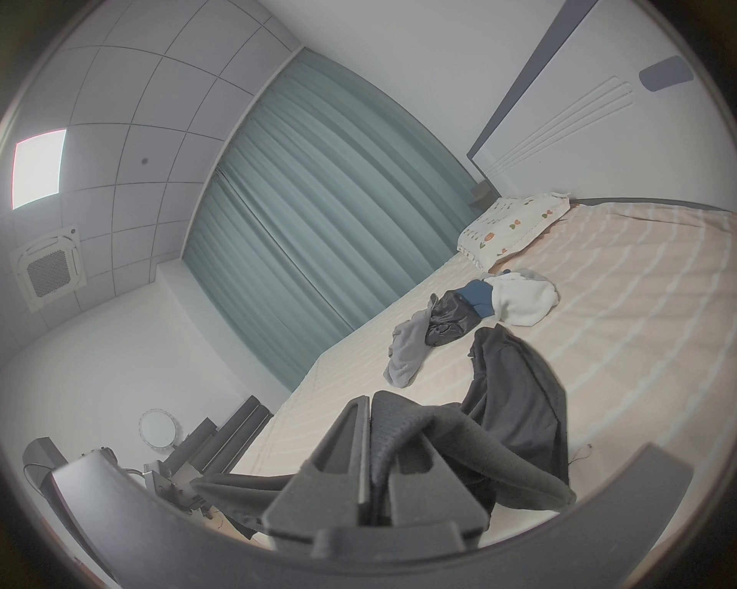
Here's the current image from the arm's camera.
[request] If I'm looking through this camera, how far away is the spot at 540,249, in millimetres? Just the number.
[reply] 510
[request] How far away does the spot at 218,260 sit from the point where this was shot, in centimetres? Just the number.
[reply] 223.0
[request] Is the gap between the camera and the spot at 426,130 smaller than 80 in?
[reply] yes
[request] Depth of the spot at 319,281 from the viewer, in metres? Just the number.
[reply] 1.938
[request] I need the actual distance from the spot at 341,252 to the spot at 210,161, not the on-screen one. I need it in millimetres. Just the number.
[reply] 1989
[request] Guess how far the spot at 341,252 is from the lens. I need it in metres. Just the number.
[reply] 1.779
